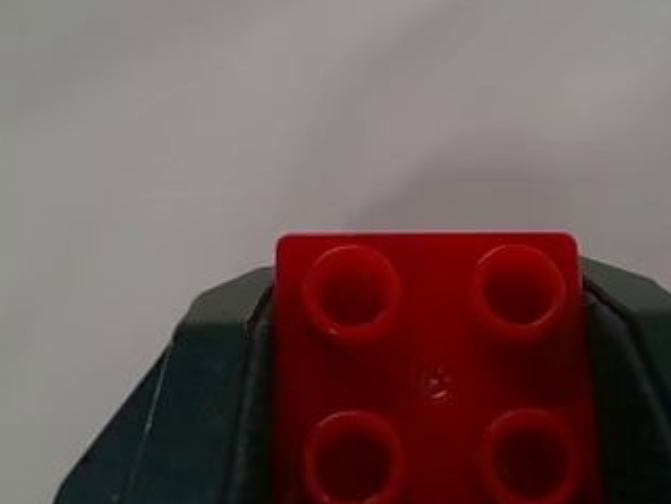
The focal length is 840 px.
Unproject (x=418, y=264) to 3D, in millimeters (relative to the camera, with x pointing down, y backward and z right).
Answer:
(1, -83, 8)

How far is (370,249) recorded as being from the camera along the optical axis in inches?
3.22

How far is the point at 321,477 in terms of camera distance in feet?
0.26

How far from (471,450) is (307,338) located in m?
0.02

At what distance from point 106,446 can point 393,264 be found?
3.2cm

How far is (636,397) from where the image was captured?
68 mm

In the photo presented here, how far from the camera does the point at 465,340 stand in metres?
0.08

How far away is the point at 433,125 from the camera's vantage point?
0.14 m

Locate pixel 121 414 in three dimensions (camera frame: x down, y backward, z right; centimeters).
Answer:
(1.3, -6.8, -1.7)

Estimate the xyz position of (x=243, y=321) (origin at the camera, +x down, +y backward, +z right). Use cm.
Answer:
(0.6, -7.6, -0.8)

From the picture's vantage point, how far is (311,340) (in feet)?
0.27

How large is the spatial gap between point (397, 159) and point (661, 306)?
0.07 meters

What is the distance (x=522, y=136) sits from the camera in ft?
0.45

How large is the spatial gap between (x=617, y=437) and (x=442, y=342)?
1.8cm

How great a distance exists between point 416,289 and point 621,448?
0.02 meters

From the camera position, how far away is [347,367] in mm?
81

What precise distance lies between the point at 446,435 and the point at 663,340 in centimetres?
2.2

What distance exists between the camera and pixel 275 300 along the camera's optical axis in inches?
3.27
